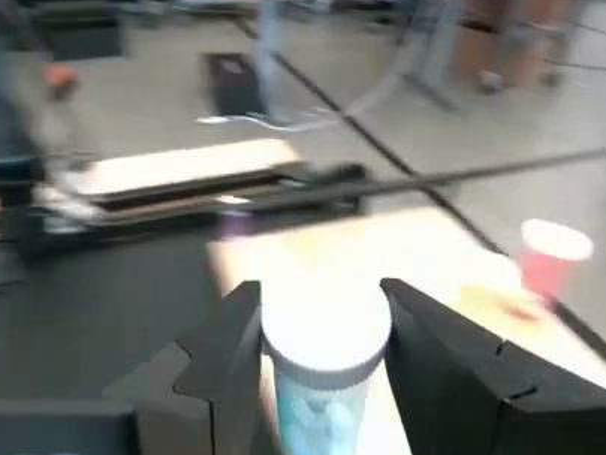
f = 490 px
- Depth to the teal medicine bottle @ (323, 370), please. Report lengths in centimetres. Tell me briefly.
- About 9.3 cm from the camera.
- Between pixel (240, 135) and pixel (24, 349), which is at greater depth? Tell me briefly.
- pixel (240, 135)
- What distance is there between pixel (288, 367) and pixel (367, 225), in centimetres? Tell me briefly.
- Somewhere around 30.1 cm.
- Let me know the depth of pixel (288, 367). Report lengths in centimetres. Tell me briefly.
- 9.8 cm.
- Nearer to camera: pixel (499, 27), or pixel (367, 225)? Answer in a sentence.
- Pretty sure it's pixel (367, 225).
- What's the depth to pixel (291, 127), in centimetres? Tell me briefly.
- Around 271.4 cm.
